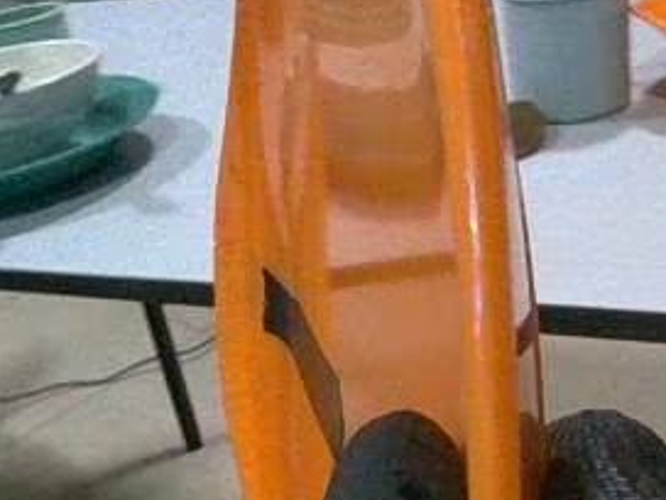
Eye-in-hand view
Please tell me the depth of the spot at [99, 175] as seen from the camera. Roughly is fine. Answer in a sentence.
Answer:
Relative to the camera, the spot at [99, 175] sits at a depth of 68 centimeters.
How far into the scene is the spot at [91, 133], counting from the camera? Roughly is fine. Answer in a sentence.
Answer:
Measured from the camera, the spot at [91, 133] is 69 centimeters away.
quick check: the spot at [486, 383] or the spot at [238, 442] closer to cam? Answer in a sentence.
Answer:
Of the spot at [486, 383] and the spot at [238, 442], the lower depth value goes to the spot at [486, 383].
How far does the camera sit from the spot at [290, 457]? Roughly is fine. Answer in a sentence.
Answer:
Looking through the camera, the spot at [290, 457] is about 19 centimeters away.
